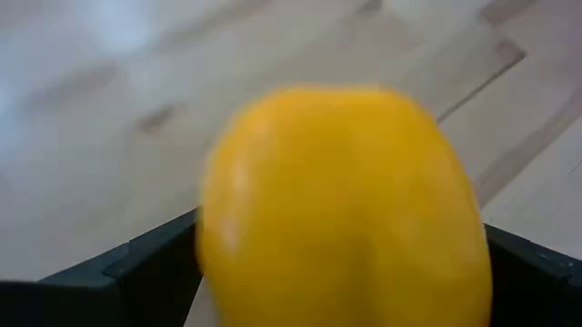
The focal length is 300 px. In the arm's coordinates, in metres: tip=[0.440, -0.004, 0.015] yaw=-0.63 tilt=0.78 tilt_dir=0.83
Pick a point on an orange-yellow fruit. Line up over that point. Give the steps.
Orange-yellow fruit: pixel (342, 244)
Spot straight below the gripper: (320, 217)
Error right in the picture ≈ -0.004 m
Error up in the picture ≈ -0.017 m
Picture right, in the arm's axes = (cos(yaw), sin(yaw)) = (cos(-0.63), sin(-0.63)) = (0.808, -0.589)
Picture up, in the arm's axes = (-sin(yaw), cos(yaw)) = (0.589, 0.808)
Move = error right × picture right + error up × picture up = -0.004 × (0.808, -0.589) + (-0.017) × (0.589, 0.808) = (-0.013, -0.011) m
Target = tip + move = (0.440, -0.004) + (-0.013, -0.011) = (0.427, -0.015) m
Length of the move = √((-0.013)² + (-0.011)²) = 0.017 m
Already lined up (within 0.02 m)? 0.017 < 0.02, so yes
